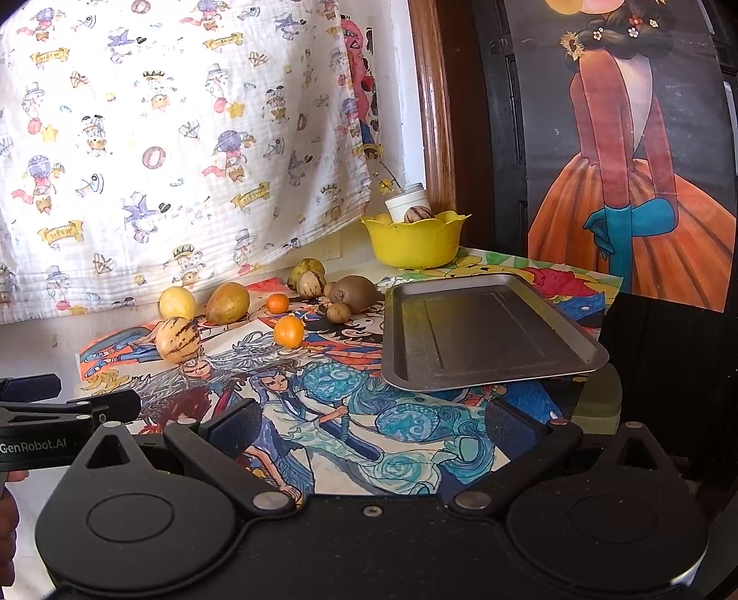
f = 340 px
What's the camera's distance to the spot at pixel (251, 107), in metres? 0.449
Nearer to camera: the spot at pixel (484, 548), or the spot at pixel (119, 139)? spot at pixel (484, 548)
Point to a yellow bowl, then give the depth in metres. (415, 243), 0.601 m
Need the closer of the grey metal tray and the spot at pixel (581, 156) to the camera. grey metal tray
